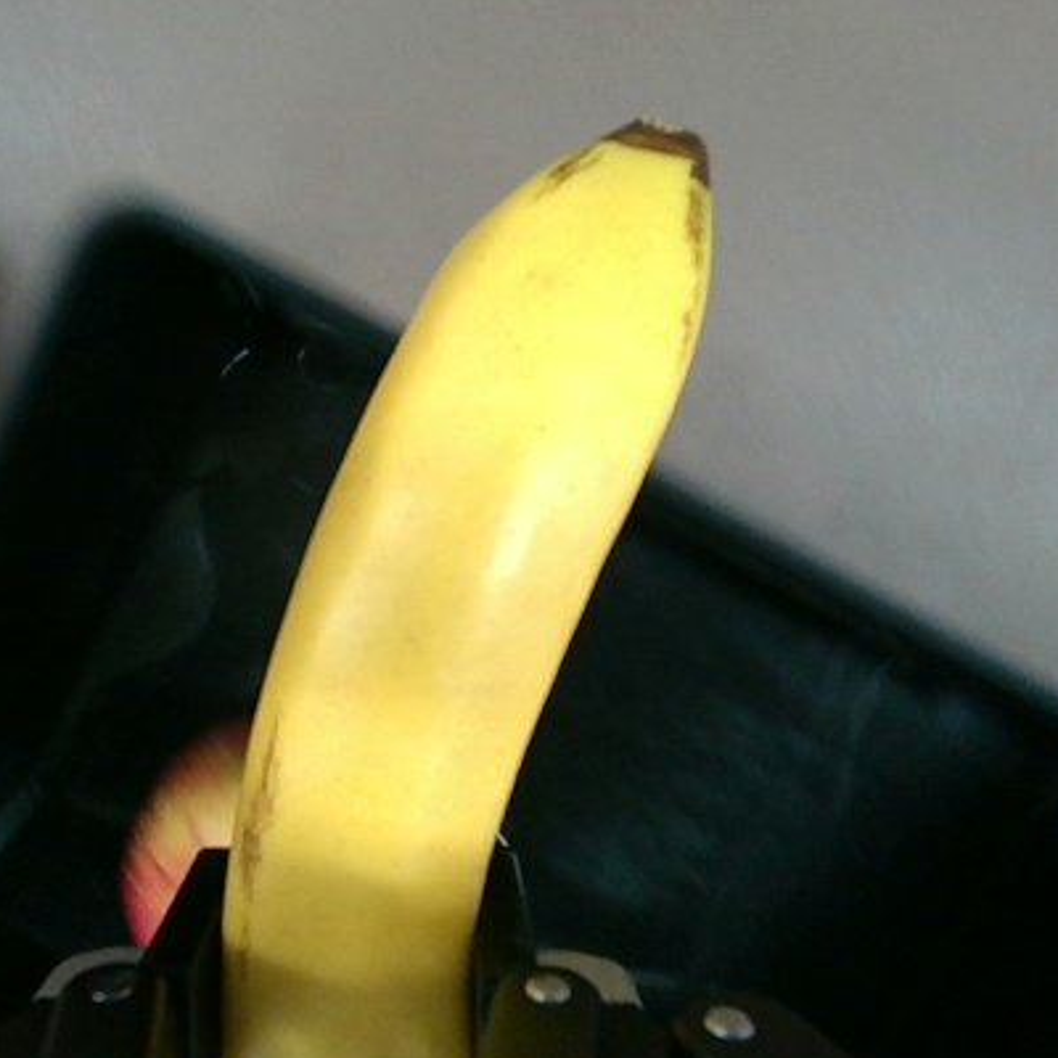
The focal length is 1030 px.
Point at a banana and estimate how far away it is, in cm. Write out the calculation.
Location: (437, 649)
Endpoints: (288, 601), (550, 683)
Span in pixels = √((550 - 288)² + (683 - 601)²) = 275 px
Real span ≈ 3.3 cm
Distance = focal length · real span / span in pixels = 1030 · 3.3 / 275 = 12.4 cm
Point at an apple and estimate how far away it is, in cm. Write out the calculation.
Location: (178, 821)
Endpoints: (130, 927), (245, 721)
Span in pixels = √((245 - 130)² + (927 - 721)²) = 236 px
Real span ≈ 6.2 cm
Distance = focal length · real span / span in pixels = 1030 · 6.2 / 236 = 27.1 cm
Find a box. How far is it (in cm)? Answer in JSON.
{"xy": [834, 810], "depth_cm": 32.2}
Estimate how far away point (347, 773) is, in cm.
12.0
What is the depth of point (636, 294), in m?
0.114
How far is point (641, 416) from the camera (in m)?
0.117
